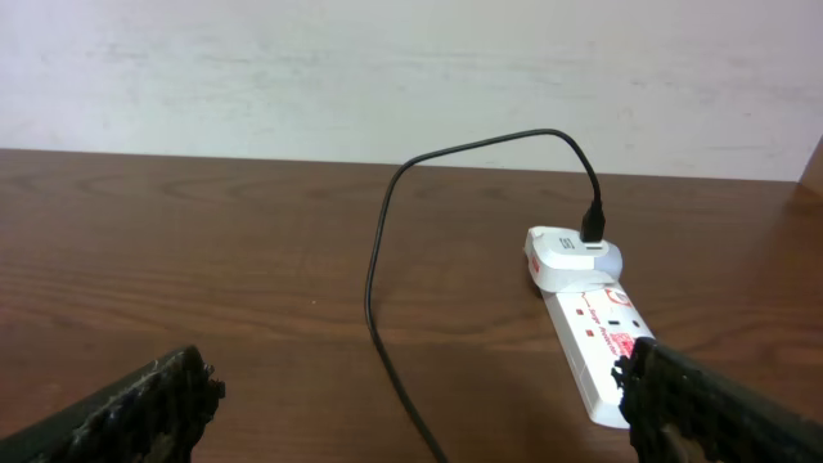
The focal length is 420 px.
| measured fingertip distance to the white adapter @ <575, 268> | 266 millimeters. |
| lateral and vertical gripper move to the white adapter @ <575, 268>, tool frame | Right: 130 millimeters, then down: 92 millimeters. |
